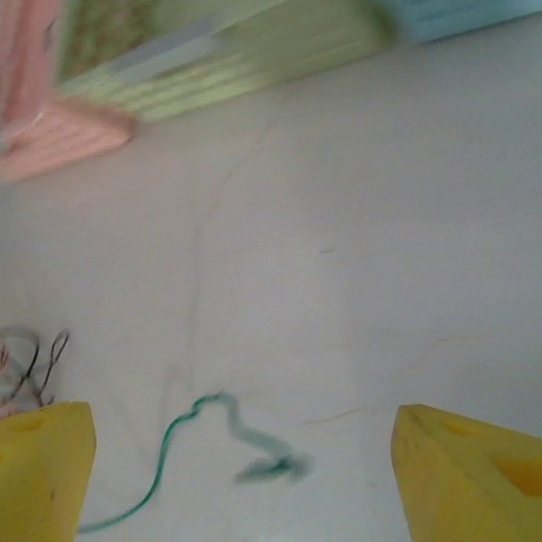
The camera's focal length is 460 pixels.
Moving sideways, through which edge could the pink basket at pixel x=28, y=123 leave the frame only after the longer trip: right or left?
right
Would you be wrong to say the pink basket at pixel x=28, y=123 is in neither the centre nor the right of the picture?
no
